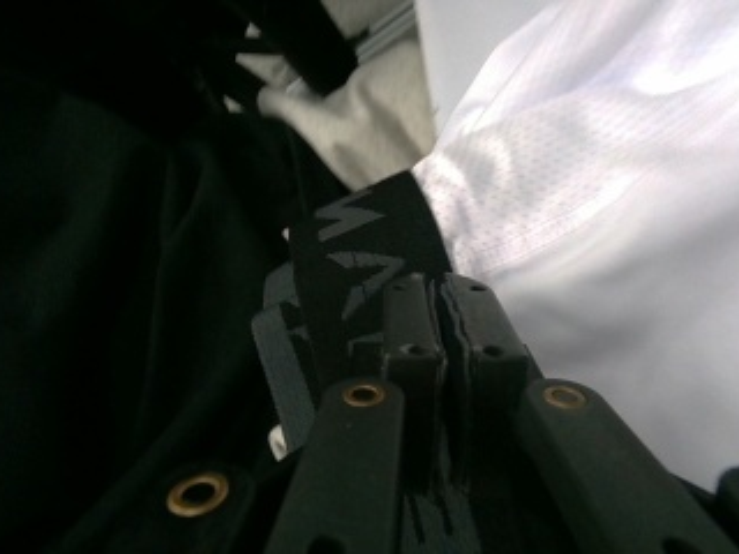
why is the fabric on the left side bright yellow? It isn't, it's black.
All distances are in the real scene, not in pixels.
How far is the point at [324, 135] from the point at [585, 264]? 8.7 inches
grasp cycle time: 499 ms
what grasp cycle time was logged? The logged grasp cycle time was 499 ms.
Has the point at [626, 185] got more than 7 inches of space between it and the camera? no
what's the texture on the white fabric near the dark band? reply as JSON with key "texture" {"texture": "small dotted mesh-like perforations"}
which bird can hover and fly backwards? the hummingbird
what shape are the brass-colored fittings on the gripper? They're round rings with a hole in the middle.
